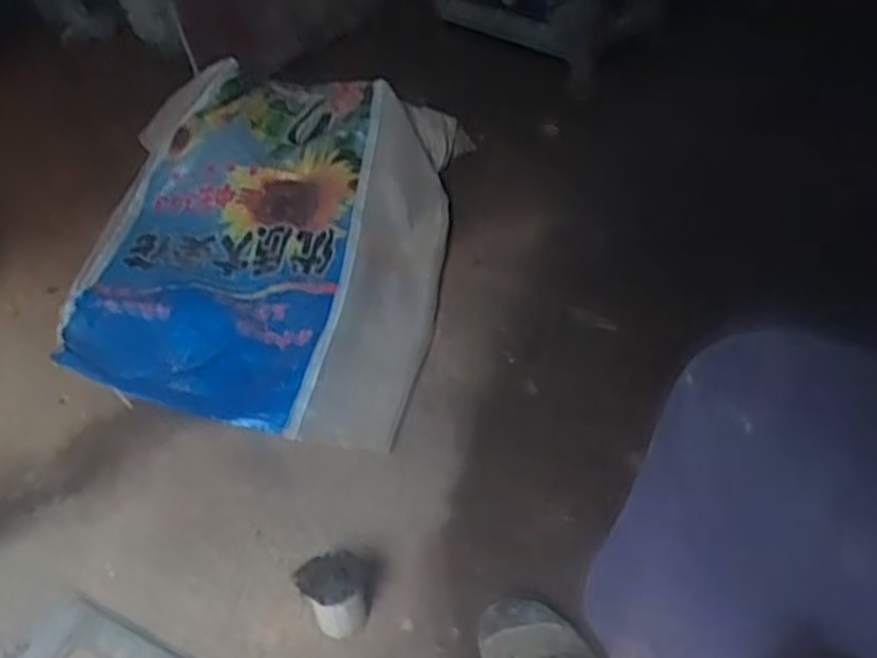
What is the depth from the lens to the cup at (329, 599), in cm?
90.4
